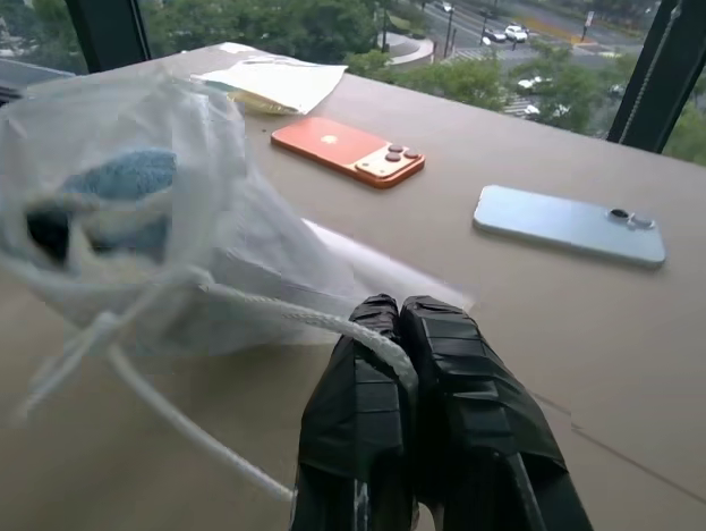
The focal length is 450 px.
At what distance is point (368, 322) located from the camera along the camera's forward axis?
79 mm

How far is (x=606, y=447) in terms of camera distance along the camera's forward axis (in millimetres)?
211

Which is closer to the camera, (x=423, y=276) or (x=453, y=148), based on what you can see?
(x=423, y=276)

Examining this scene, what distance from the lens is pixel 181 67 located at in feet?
2.294

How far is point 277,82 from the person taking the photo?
578 millimetres

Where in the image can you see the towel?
(120,176)

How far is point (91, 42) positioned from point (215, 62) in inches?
25.09

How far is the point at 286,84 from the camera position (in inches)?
22.71

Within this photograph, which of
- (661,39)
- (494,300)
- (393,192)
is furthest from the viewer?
(661,39)

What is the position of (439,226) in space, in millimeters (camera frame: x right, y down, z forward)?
(69, -31, 361)

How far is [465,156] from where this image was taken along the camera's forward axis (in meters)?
0.462

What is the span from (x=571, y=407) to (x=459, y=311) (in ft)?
0.603

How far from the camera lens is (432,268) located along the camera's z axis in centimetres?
31.8

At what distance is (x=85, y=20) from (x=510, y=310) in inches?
49.44

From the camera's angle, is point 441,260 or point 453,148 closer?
point 441,260

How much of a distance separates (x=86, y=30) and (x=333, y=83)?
0.843 metres

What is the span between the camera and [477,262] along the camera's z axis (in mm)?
323

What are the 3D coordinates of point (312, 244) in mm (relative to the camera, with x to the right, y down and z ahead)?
(-20, -10, 216)
